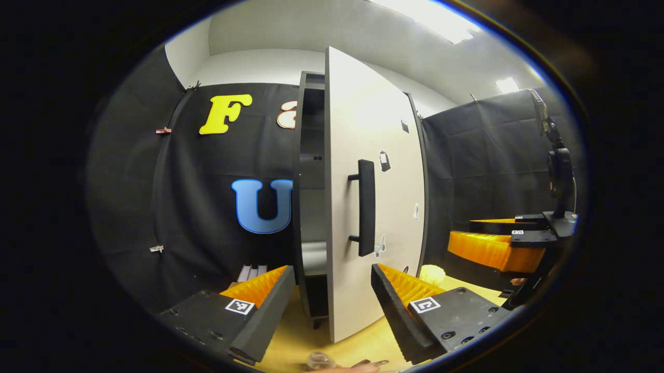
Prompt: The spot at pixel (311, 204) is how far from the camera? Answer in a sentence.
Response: The depth of the spot at pixel (311, 204) is 26.9 in.

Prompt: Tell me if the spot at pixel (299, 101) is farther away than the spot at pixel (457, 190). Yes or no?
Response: No.

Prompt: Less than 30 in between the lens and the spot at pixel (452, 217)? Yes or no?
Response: No.

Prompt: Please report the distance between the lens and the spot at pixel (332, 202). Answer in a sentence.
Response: Relative to the camera, the spot at pixel (332, 202) sits at a depth of 7.5 in.

